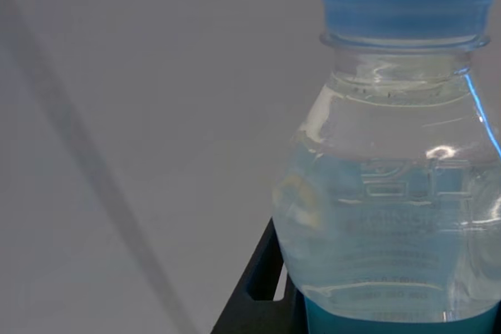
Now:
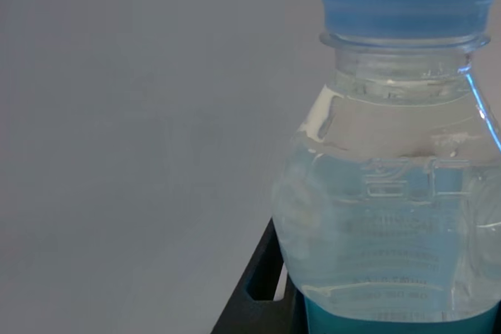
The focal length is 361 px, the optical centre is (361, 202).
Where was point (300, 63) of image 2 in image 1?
[101, 260]
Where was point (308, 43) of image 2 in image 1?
[103, 249]
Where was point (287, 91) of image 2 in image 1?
[95, 275]
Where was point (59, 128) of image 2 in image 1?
out of view
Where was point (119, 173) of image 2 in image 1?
out of view
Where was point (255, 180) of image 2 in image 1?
[87, 322]
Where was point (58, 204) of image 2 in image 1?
out of view
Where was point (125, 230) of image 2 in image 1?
out of view
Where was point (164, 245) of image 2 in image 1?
out of view
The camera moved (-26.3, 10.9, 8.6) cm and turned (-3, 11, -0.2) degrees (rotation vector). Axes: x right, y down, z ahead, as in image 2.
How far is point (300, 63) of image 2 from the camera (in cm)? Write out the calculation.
Same point in image 1: (101, 260)
Lens distortion: small
Corrected for the turn = (101, 260) rotated by (3, -11, 0.2) degrees = (-20, 248)
Shift in x = -20 - 300 = -320 px
Pixels from centre = -20 - 361 = -381 px
Depth = (focal length × move right - pixels from centre × move ahead) / shift = (361 × (-26.3) - (-381) × 8.6) / (-320) = (-9494.3 - (-3276.6)) / (-320) = -6217.7 / (-320) = 19.4 cm
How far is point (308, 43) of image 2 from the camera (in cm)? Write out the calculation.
Same point in image 1: (103, 249)
Lens distortion: small
Corrected for the turn = (103, 249) rotated by (3, -11, 0.2) degrees = (-18, 235)
Shift in x = -18 - 308 = -326 px
Pixels from centre = -18 - 361 = -379 px
Depth = (focal length × move right - pixels from centre × move ahead) / shift = (361 × (-26.3) - (-379) × 8.6) / (-326) = (-9494.3 - (-3259.4)) / (-326) = -6234.9 / (-326) = 19.1 cm
